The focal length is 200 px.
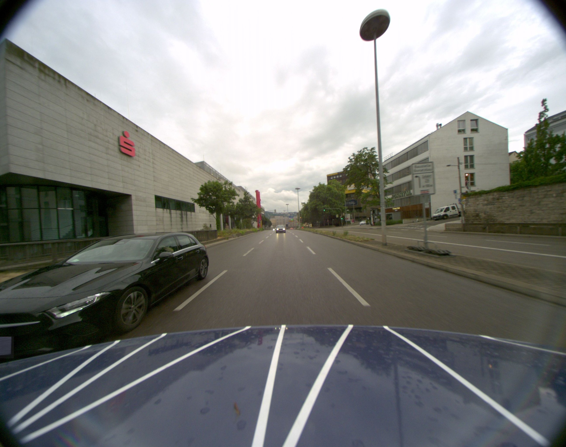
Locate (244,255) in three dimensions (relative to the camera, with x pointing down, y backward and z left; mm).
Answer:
(1576, -10445, 2088)

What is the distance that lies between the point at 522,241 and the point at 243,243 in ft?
58.5

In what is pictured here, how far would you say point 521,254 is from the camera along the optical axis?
24.9 feet

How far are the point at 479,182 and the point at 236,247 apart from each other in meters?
47.0

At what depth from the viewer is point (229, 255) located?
10.7 m

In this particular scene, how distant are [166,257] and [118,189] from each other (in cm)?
1891

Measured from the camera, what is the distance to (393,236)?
16.4 metres

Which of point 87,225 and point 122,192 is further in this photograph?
point 122,192

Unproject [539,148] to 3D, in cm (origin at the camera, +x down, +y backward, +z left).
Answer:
(-775, -2002, -2569)

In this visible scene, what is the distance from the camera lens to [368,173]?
5140 cm

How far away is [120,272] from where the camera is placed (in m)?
3.30

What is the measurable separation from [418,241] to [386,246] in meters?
3.96

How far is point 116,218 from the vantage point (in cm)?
2039

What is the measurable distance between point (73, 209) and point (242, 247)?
1358 cm

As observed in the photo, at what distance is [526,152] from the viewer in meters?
20.9

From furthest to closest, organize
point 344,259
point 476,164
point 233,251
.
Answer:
point 476,164
point 233,251
point 344,259

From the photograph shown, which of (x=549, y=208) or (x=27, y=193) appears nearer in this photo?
(x=27, y=193)

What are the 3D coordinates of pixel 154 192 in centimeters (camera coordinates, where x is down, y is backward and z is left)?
(-387, -2294, 1500)

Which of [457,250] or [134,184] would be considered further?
[134,184]

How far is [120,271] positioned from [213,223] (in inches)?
1563

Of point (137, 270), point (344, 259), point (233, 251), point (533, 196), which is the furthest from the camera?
point (533, 196)

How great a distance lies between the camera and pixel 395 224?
3573 cm

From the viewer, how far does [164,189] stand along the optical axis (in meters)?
25.1
